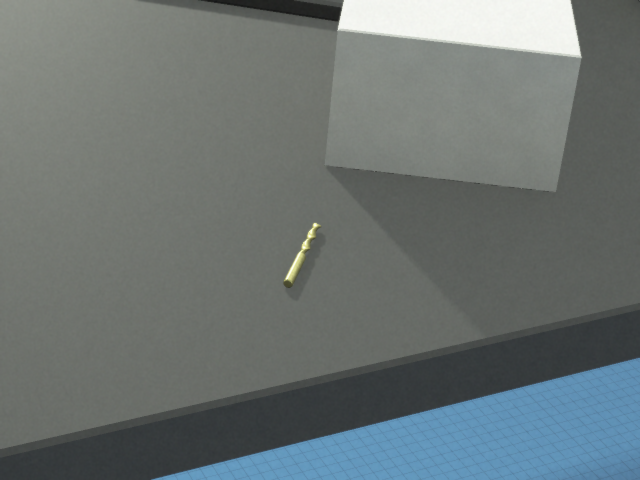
The actual distance between the box @ (454,89) and the spot at pixel (313,81) is close to 131 mm.
The spot at pixel (445,166) and the spot at pixel (321,80) sit about 123 mm from each other.
The distance of the spot at pixel (325,67) from the spot at pixel (407,12) is about 121 mm.
The distance between the camera and the box @ (454,89) comes out to 654 mm.
